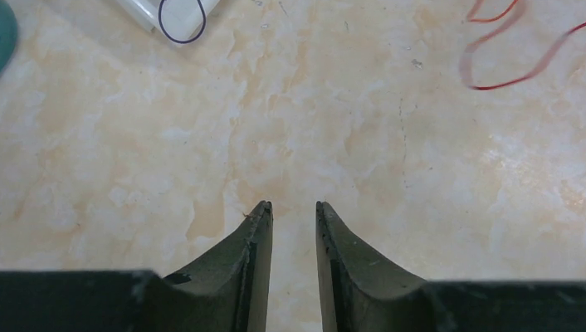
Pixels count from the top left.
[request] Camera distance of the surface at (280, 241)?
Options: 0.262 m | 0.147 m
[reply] 0.262 m
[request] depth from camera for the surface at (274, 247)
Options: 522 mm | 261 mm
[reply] 261 mm
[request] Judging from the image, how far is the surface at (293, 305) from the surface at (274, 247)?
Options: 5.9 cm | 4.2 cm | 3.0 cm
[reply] 4.2 cm
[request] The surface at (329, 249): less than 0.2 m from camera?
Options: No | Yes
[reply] Yes
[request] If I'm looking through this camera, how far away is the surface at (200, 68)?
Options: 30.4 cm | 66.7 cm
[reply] 30.4 cm
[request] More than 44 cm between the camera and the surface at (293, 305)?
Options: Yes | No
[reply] No
